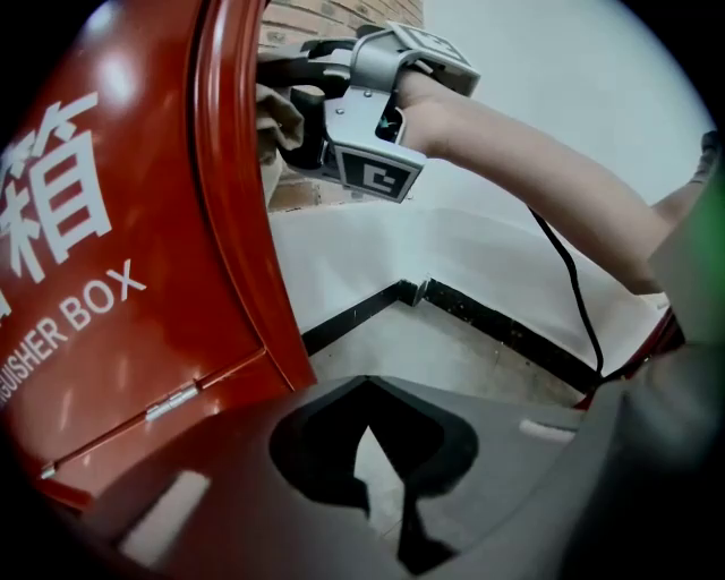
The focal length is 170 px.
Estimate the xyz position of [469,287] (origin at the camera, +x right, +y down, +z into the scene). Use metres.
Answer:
(0.328, -0.015, 0.489)

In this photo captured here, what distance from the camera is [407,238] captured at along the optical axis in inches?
21.18

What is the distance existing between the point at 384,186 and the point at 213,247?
0.105 metres

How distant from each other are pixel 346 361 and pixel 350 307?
0.479 feet

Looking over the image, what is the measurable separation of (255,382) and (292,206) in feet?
1.001

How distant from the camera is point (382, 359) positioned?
17.05 inches

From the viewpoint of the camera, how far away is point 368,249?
44.5cm

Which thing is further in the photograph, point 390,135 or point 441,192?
point 441,192

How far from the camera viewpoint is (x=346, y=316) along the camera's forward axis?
18.36 inches

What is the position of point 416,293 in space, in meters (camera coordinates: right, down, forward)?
(0.176, 0.007, 0.569)

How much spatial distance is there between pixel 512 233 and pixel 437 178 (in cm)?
26.9

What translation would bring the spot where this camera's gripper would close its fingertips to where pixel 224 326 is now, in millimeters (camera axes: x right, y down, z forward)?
(-70, -38, -47)

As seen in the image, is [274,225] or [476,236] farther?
[476,236]

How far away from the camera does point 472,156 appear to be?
0.087 metres

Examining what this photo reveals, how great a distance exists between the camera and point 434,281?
0.573m

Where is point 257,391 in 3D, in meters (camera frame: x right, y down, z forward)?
(-0.068, 0.063, 0.090)

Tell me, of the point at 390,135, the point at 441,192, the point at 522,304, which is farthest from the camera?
the point at 441,192

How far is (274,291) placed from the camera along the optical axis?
75mm

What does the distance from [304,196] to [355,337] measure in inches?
14.89

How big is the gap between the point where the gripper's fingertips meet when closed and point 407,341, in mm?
398

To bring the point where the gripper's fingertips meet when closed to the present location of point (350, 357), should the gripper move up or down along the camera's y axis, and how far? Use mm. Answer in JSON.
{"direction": "down", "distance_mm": 119}

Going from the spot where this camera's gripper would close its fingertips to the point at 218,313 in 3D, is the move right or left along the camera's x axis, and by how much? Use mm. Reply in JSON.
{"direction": "left", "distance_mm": 69}

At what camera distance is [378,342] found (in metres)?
0.475

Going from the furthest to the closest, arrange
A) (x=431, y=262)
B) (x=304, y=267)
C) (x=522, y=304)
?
(x=431, y=262) → (x=522, y=304) → (x=304, y=267)

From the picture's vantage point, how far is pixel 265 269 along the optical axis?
0.068 metres

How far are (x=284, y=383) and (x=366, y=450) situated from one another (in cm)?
29.6

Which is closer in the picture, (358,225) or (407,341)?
(358,225)
